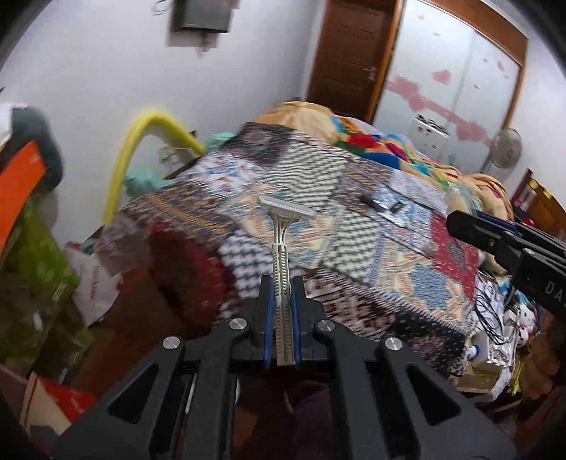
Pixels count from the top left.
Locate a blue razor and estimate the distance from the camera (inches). No blue razor in view, so I can't say.
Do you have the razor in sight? yes
